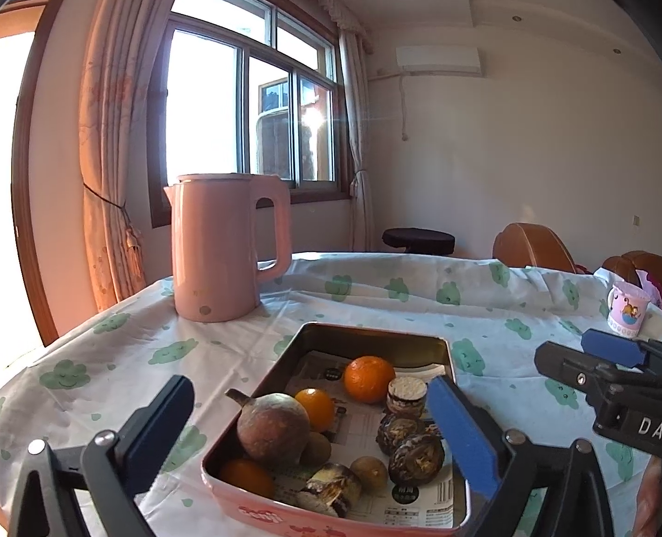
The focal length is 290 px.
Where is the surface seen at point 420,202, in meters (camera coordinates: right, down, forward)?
(0.827, -0.615, 2.479)

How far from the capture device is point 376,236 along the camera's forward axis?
2.657 metres

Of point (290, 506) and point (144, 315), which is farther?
point (144, 315)

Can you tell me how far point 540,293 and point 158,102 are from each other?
135.7 cm

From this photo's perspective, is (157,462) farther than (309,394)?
No

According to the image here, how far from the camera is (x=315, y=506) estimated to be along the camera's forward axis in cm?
11.2

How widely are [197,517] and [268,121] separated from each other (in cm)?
188.5

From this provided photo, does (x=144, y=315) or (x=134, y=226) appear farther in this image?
(x=134, y=226)

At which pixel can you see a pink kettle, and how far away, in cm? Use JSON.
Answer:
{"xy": [225, 249], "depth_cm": 38.0}

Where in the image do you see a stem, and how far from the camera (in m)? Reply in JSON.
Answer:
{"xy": [237, 397], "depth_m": 0.161}

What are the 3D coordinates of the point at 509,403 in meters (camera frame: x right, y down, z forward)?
(0.181, 0.126, 0.216)

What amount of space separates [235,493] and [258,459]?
1.35 inches

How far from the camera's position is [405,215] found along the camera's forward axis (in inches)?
100.89

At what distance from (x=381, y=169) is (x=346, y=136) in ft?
1.570

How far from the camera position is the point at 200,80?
1090 millimetres

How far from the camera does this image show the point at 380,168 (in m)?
2.558

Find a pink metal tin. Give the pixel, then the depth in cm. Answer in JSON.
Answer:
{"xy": [331, 526], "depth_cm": 9.2}

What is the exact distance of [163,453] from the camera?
0.064 m

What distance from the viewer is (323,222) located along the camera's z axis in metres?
2.112

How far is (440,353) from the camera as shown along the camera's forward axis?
0.259m
